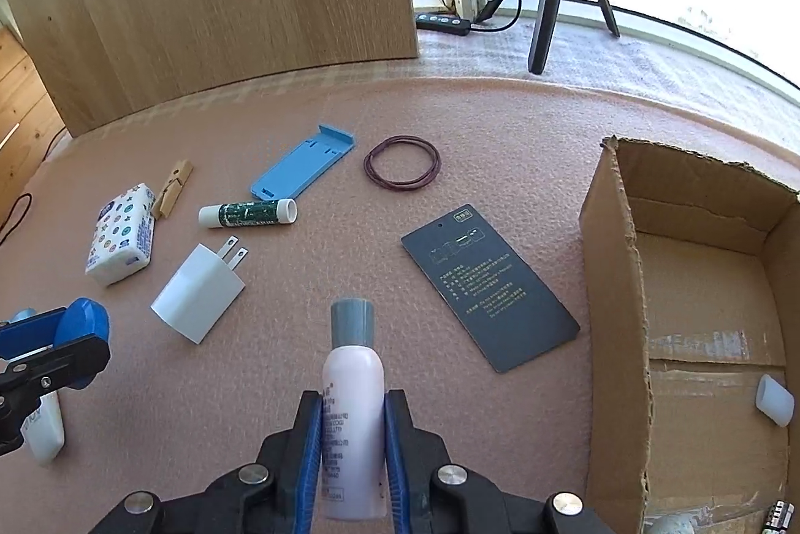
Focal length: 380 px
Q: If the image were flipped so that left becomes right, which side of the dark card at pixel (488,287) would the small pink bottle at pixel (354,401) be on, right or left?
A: Right
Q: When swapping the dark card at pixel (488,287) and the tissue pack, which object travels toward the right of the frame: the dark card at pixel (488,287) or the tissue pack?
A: The tissue pack
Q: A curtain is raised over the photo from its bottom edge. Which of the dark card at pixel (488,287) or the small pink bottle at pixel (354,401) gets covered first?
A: The small pink bottle
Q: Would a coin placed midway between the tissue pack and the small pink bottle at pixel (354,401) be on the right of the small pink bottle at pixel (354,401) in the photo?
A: No
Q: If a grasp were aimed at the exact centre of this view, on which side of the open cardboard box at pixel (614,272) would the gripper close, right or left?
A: Left
